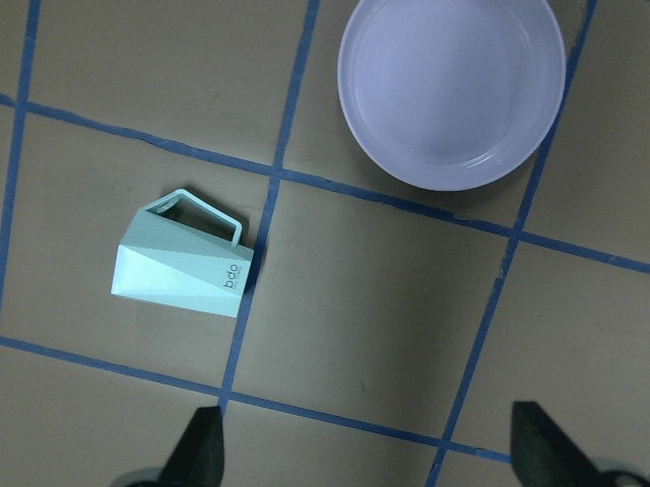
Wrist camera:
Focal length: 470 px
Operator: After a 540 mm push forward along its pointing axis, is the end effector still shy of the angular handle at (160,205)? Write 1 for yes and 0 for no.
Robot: 0
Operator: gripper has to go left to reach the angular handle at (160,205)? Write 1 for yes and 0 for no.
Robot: 1
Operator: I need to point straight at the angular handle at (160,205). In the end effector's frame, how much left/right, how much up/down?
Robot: left by 167 mm, then up by 63 mm
